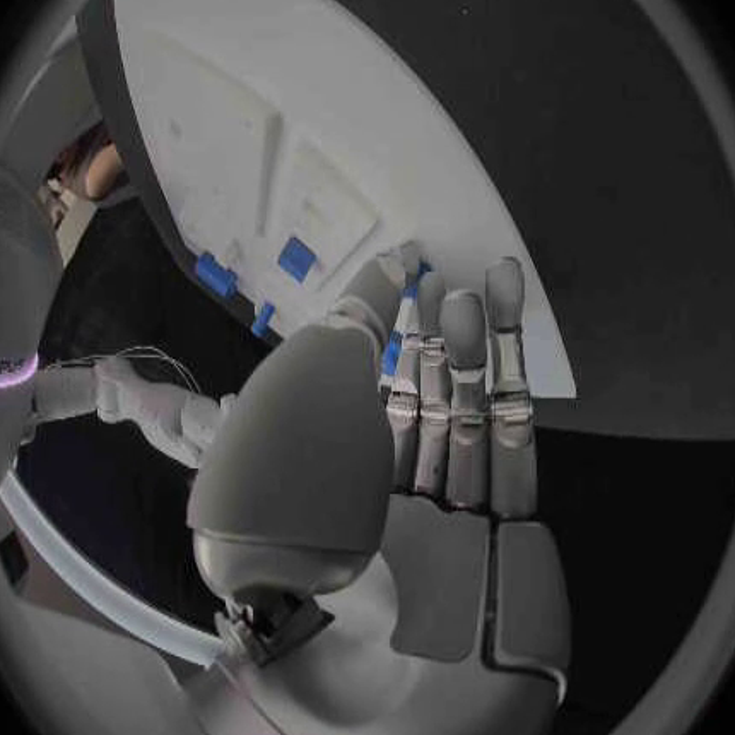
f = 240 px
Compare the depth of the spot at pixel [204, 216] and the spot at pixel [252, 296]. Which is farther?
I think the spot at pixel [252, 296].
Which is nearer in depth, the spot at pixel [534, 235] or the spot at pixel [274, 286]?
The spot at pixel [534, 235].
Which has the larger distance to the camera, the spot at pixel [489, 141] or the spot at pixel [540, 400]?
The spot at pixel [540, 400] lies farther out.
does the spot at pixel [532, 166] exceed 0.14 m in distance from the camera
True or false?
False
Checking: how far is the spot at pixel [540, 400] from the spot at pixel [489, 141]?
That's roughly 0.179 m.
